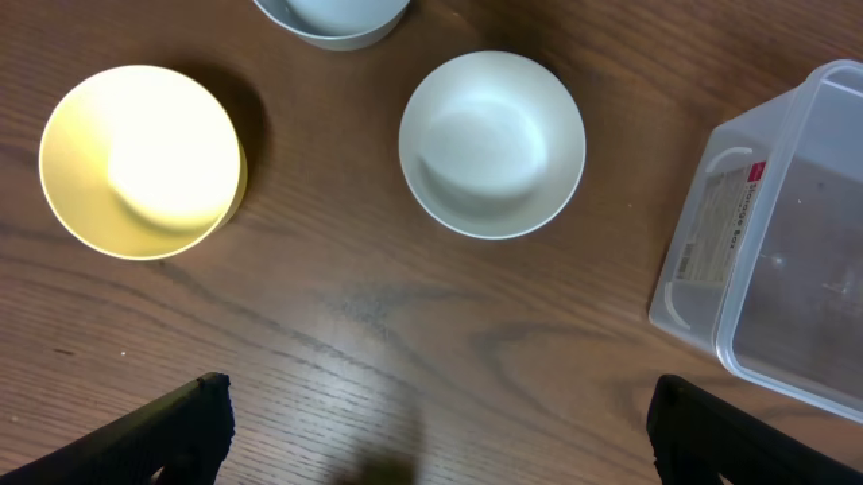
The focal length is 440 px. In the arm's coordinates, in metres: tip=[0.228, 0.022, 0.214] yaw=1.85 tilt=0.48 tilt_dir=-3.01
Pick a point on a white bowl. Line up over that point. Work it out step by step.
White bowl: at (492, 127)
Spot straight below the gripper: (409, 296)
Error right in the image ≈ 0.061 m
Error up in the image ≈ 0.124 m
Image right, in the arm's axes = (cos(yaw), sin(yaw)) = (cos(1.85), sin(1.85)) = (-0.276, 0.961)
Image up, in the arm's axes = (-sin(yaw), cos(yaw)) = (-0.961, -0.276)
Move = error right × image right + error up × image up = 0.061 × (-0.276, 0.961) + 0.124 × (-0.961, -0.276) = (-0.136, 0.024) m
Goal = tip + move = (0.228, 0.022) + (-0.136, 0.024) = (0.092, 0.046) m
Distance to move = √((-0.136)² + 0.024²) = 0.138 m
Lined up to begin with (within 0.02 m)? 0.138 ≥ 0.02, so no
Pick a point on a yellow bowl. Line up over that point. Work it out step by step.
Yellow bowl: at (142, 160)
Spot straight below the gripper: (409, 296)
Error right in the image ≈ -0.188 m
Error up in the image ≈ 0.095 m
Image right, in the arm's axes = (cos(yaw), sin(yaw)) = (cos(1.85), sin(1.85)) = (-0.276, 0.961)
Image up, in the arm's axes = (-sin(yaw), cos(yaw)) = (-0.961, -0.276)
Move = error right × image right + error up × image up = -0.188 × (-0.276, 0.961) + 0.095 × (-0.961, -0.276) = (-0.039, -0.207) m
Goal = tip + move = (0.228, 0.022) + (-0.039, -0.207) = (0.189, -0.185) m
Distance to move = √((-0.039)² + (-0.207)²) = 0.211 m
Lined up to begin with (within 0.02 m)? 0.211 ≥ 0.02, so no
